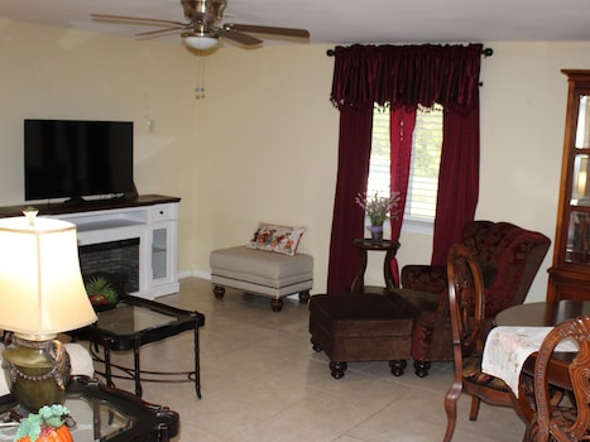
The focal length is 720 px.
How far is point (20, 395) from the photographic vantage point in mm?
2595

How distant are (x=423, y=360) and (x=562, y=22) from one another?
233cm

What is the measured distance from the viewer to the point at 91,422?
270cm

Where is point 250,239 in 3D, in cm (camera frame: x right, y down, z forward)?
(-43, 18, 703)

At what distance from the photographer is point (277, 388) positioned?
4576 millimetres

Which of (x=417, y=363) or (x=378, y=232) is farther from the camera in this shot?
(x=378, y=232)

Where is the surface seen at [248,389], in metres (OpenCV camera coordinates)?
(-0.29, 1.06, 4.55)

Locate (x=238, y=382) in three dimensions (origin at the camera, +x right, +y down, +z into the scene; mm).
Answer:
(-366, 1039, 4663)

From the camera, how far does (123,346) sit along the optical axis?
3936mm

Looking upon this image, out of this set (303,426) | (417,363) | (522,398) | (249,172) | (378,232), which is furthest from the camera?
(249,172)

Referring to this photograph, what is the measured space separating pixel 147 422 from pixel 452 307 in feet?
5.30

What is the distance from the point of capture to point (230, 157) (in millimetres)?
7180

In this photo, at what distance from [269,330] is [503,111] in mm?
2523

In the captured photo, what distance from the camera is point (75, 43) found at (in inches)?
242

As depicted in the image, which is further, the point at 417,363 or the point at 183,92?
the point at 183,92

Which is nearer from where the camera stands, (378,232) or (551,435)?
(551,435)

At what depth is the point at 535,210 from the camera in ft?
17.9

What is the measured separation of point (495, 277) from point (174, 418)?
2780 mm

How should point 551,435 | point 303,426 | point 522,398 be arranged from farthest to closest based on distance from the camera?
point 303,426, point 522,398, point 551,435

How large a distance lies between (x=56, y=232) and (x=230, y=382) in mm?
2466

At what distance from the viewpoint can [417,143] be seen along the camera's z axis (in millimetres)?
6083

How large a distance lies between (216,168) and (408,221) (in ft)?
7.07

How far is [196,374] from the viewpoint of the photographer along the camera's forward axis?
4.37 meters
